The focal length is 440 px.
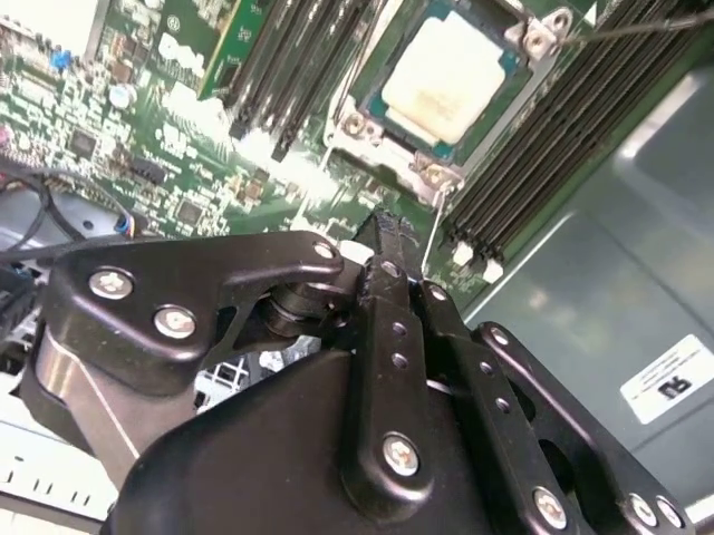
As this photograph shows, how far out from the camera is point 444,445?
77 millimetres

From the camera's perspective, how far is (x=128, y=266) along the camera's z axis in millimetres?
74

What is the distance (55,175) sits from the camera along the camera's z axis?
0.221 meters

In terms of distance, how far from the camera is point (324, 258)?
111mm

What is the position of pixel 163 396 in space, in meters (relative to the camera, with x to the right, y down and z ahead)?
(-0.030, 0.020, 0.069)

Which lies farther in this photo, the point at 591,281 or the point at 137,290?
the point at 591,281

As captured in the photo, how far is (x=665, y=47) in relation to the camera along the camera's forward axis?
189mm

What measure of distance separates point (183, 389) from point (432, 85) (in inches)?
6.56

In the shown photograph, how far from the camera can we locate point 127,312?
0.066m

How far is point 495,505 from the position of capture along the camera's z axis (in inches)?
2.64

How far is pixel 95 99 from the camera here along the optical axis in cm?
20.2

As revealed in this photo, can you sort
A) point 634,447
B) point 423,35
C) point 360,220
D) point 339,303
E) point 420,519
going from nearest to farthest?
point 420,519 < point 339,303 < point 634,447 < point 423,35 < point 360,220

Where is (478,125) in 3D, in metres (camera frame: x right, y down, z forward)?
(0.058, -0.066, 0.206)

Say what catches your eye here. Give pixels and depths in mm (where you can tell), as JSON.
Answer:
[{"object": "silver cpu cover", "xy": [367, 133], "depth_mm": 206}, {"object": "thin wire locking lever", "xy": [437, 217]}]

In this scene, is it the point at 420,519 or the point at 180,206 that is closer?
the point at 420,519

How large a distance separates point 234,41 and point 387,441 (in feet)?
0.526

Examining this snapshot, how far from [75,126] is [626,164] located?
262 mm

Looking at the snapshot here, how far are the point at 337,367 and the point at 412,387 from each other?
1.4cm
